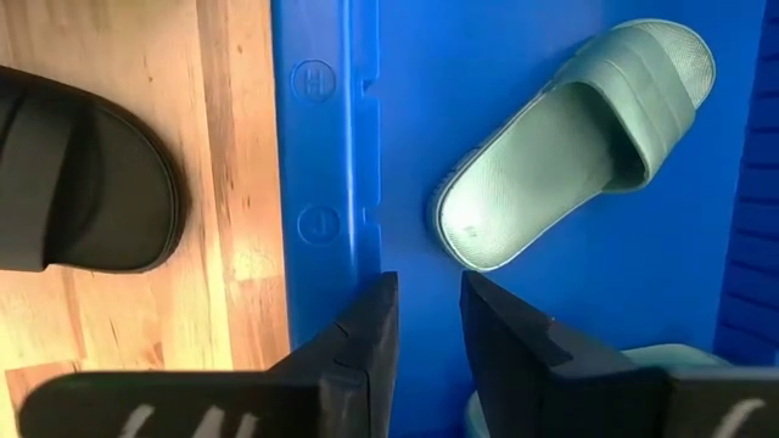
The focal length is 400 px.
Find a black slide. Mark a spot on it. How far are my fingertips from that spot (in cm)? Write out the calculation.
Where the fingertips would meet: pixel (432, 288), depth ≈ 10.9 cm
Black slide: pixel (90, 180), depth ≈ 21.9 cm
Forward = object depth - fingertip depth = 21.9 - 10.9 = 11.0 cm
Right of the fingertips ≈ -18.1 cm
Down from the fingertips ≈ -4.1 cm
Total distance = √(forward² + right² + down²) = √(11.0² + (-18.1)² + (-4.1)²) = 21.6 cm
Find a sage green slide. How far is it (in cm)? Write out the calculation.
Pixel: (582, 145)
Edges: (459, 260), (698, 37)
Span in pixels = √((698 - 459)² + (260 - 37)²) = 327 px
True span ≈ 25.2 cm
Depth = focal length · true span / span in pixels = 400 · 25.2 / 327 = 30.8 cm
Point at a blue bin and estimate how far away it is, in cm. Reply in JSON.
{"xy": [407, 73], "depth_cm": 28.4}
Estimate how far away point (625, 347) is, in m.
0.379
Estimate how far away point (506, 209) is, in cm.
28.8
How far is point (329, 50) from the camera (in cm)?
8.5
